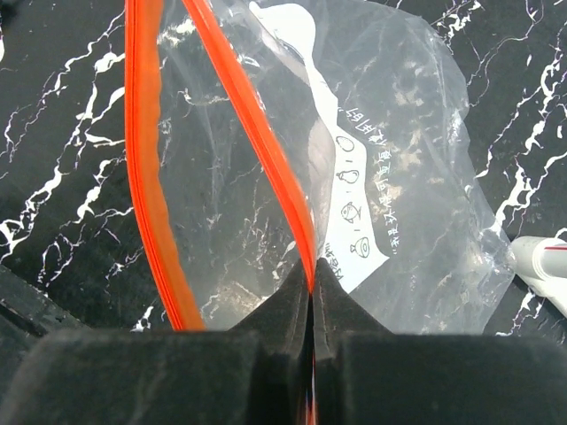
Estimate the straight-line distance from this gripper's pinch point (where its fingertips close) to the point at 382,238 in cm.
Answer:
18.3

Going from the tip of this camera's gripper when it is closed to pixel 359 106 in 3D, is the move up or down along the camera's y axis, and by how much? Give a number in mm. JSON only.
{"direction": "up", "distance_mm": 109}

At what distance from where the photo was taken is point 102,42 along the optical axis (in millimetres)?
335

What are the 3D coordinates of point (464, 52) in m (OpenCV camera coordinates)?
(0.160, -0.141, 0.325)

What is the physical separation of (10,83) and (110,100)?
0.083m

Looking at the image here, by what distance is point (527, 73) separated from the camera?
32.3 centimetres

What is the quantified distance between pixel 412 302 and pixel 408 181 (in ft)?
0.336

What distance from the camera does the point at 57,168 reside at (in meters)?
0.334

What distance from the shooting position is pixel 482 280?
1.024ft

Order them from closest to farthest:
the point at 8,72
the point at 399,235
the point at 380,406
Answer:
the point at 380,406 < the point at 399,235 < the point at 8,72

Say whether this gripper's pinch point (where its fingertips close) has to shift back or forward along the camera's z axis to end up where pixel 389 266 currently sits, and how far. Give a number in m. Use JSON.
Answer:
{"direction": "forward", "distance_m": 0.168}

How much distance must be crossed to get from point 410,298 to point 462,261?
0.178ft

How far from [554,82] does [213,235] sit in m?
0.328

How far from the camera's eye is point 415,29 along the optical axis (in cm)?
32.4

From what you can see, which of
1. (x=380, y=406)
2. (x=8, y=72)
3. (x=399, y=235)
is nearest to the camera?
(x=380, y=406)

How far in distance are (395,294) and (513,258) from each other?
10.1cm

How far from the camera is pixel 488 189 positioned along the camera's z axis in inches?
12.63

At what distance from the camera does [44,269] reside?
332 mm

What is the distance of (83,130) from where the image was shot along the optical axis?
0.334 meters

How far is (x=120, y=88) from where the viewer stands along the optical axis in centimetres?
33.3

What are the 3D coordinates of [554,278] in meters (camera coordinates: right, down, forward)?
(0.201, 0.049, 0.266)

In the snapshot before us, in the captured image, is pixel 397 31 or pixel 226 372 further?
pixel 397 31

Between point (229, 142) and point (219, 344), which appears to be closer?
point (219, 344)

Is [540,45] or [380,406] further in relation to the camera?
[540,45]

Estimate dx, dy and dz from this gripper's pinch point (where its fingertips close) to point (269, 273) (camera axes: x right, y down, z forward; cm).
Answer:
(-2.2, 3.1, 17.8)

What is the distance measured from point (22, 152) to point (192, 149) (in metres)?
0.141

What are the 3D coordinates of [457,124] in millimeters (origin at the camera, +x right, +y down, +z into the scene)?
(151, -76, 320)
